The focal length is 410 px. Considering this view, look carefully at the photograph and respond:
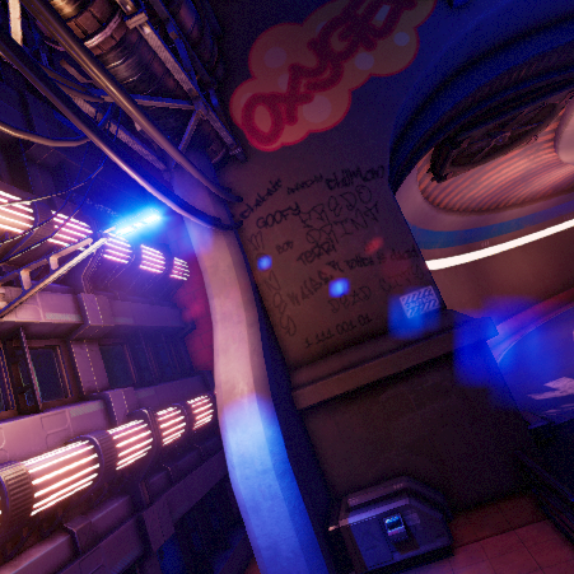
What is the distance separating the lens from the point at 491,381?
32.4 ft

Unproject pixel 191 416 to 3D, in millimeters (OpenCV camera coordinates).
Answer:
(-2392, 3252, 10446)

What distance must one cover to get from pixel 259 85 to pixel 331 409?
983 cm

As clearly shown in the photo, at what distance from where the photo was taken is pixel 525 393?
17654 millimetres

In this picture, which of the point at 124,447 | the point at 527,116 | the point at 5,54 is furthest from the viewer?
the point at 527,116

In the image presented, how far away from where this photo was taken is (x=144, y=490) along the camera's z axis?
8.81 m

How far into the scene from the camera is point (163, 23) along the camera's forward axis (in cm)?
965

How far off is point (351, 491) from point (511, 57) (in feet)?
48.1

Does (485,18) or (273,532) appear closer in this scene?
(273,532)

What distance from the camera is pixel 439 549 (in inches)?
325

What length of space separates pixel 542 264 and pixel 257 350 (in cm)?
4600

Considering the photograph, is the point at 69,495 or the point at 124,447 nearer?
the point at 69,495

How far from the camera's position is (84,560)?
6.77 m

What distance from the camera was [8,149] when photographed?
953 cm

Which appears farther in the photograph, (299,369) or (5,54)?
(299,369)

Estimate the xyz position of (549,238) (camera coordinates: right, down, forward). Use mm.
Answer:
(30017, -5590, 45673)

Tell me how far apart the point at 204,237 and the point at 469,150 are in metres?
15.5

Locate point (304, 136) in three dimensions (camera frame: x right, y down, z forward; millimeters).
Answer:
(545, -4511, 12030)

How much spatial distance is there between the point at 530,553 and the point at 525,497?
212 centimetres

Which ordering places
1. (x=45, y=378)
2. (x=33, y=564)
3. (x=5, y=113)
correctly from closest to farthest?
(x=33, y=564)
(x=45, y=378)
(x=5, y=113)

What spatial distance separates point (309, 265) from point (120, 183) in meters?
6.90

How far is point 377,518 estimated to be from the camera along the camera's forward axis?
8421mm

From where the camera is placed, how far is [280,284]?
1168 centimetres
